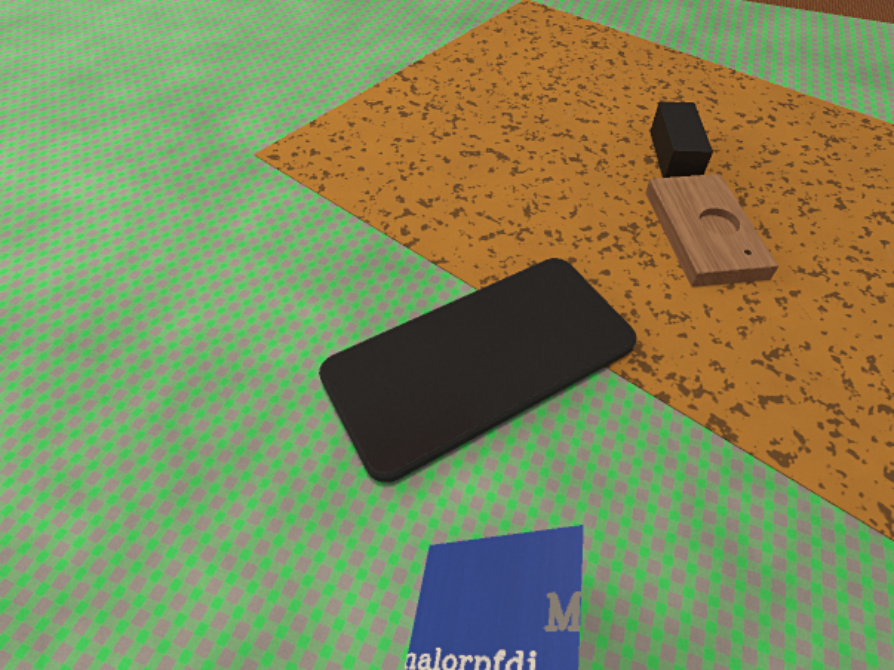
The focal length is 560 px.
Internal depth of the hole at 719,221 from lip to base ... 6 mm
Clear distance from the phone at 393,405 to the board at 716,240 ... 52 mm
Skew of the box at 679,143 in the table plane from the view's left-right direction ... 86°
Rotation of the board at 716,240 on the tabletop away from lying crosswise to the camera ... 84°
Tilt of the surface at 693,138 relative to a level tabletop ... 0°
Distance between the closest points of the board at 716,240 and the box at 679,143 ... 6 mm
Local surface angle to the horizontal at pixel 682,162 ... 90°
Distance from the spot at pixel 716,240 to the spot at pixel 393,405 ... 206 mm
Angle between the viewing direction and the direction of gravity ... 37°
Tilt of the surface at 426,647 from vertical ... 46°
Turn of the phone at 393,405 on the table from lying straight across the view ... 29°
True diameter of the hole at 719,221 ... 24 mm
